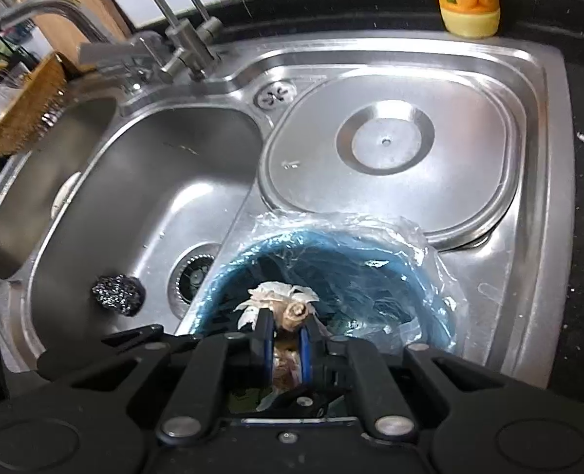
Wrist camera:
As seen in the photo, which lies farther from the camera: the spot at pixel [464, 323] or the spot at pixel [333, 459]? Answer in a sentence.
Between the spot at pixel [464, 323] and the spot at pixel [333, 459], the object deeper in the scene is the spot at pixel [464, 323].

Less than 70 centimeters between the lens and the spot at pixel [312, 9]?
yes

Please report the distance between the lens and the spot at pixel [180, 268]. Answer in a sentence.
The depth of the spot at pixel [180, 268] is 49.2 centimeters.

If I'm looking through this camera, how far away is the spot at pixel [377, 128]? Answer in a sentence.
From where the picture was taken, the spot at pixel [377, 128] is about 26.9 centimeters away.

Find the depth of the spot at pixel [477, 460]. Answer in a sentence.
The z-distance from the camera to the spot at pixel [477, 460] is 4.3 centimeters.

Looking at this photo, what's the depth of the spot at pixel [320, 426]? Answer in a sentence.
Judging by eye, the spot at pixel [320, 426] is 5.7 centimeters from the camera.

